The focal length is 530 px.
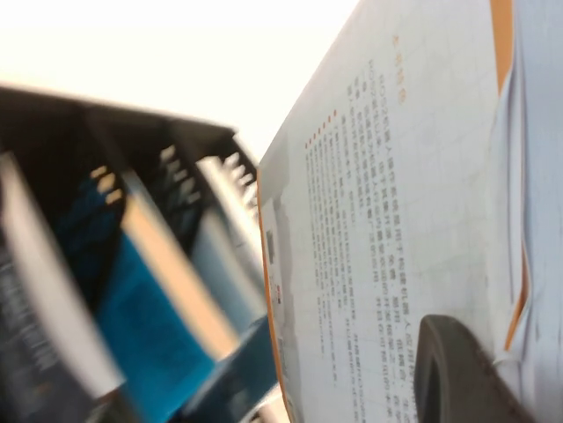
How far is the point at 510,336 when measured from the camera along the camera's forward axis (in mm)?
103

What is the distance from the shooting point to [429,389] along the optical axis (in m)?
0.101

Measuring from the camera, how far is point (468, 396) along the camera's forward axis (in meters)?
0.079

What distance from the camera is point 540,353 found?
3.73 inches

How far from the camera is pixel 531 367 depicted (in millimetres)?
96

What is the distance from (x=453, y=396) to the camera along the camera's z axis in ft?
0.259

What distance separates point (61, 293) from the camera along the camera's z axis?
285mm

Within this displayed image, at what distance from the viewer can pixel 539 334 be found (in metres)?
0.096
